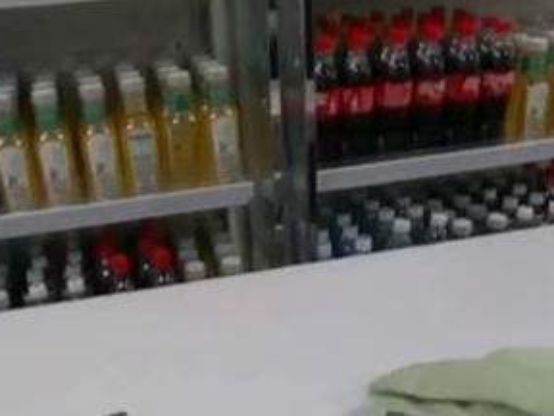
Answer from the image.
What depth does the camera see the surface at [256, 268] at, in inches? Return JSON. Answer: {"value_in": 47.4}
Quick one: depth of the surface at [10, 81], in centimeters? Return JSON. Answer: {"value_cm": 110.7}
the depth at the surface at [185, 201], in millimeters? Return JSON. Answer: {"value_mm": 1100}
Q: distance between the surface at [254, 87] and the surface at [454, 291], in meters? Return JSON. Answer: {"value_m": 0.597}
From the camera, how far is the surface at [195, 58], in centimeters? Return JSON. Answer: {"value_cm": 119.4}
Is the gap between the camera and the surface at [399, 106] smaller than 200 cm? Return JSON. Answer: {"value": true}
